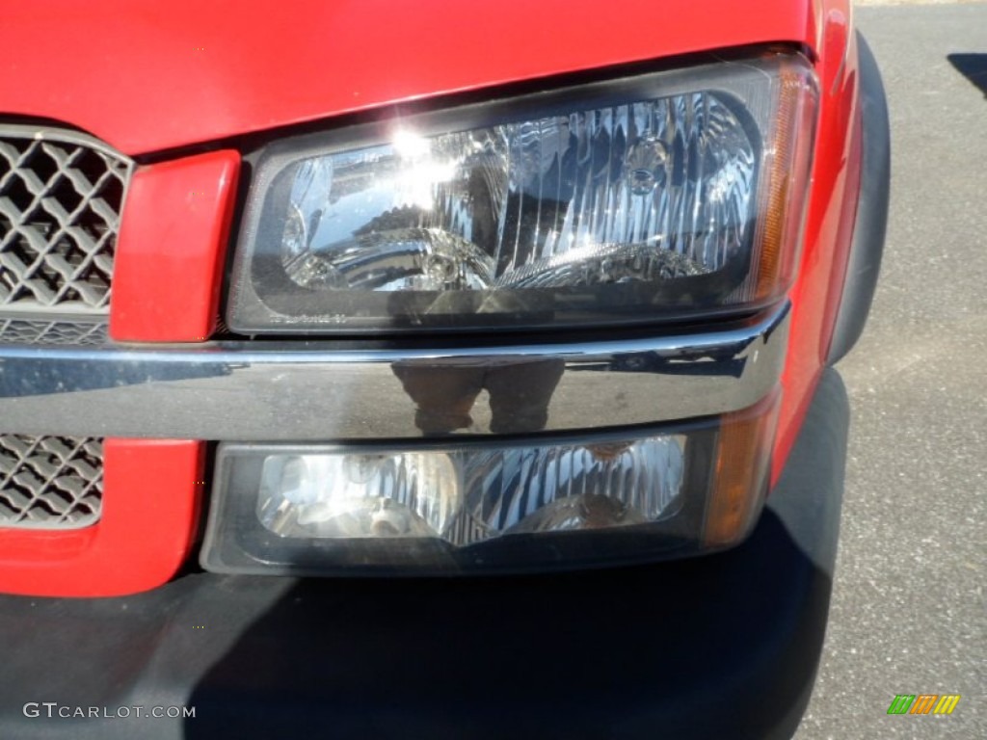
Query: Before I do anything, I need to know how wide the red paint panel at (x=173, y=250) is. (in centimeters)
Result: About 8.0 cm
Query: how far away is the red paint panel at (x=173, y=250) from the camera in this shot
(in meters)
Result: About 1.289 m
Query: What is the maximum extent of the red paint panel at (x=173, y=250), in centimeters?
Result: About 14.5 cm
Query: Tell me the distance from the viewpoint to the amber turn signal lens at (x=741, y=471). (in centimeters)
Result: About 134.8 cm
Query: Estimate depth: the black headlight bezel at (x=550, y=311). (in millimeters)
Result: About 1301 mm
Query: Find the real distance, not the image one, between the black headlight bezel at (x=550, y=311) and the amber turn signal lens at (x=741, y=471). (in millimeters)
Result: About 201 mm
